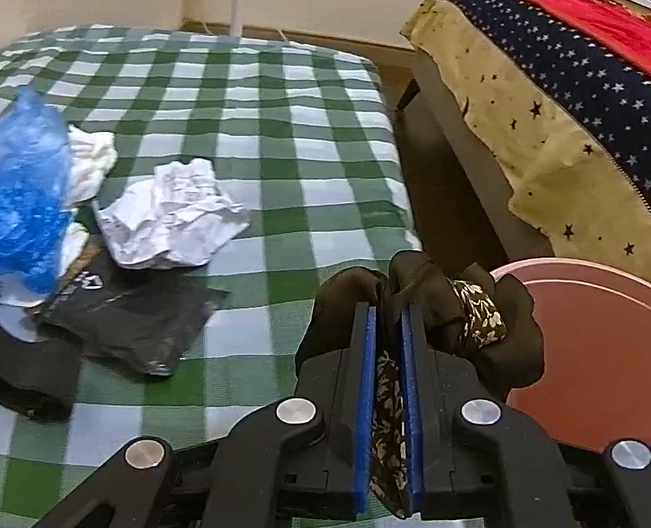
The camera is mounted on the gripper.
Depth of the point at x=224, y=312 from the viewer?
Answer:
241 mm
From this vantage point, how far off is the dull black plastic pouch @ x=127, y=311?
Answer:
225 mm
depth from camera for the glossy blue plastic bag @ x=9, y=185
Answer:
205 mm
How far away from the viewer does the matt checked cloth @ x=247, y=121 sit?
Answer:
386 mm
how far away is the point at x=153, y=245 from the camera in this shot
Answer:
232 mm
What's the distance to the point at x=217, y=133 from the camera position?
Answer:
366 mm
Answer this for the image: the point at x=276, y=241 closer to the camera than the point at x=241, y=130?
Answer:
yep
